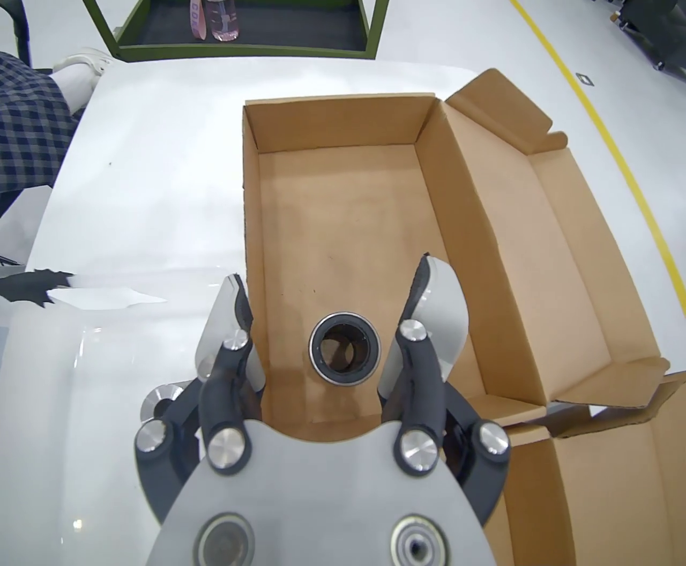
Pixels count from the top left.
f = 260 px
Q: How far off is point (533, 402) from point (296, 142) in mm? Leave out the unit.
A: 345
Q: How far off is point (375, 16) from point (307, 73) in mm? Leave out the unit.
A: 357
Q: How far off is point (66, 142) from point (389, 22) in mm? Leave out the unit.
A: 1915
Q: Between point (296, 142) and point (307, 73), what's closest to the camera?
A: point (296, 142)
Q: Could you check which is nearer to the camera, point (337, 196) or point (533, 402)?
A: point (533, 402)
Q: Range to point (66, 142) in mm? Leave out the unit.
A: 367
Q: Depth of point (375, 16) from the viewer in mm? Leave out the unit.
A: 533
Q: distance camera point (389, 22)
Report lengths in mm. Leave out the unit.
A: 1464
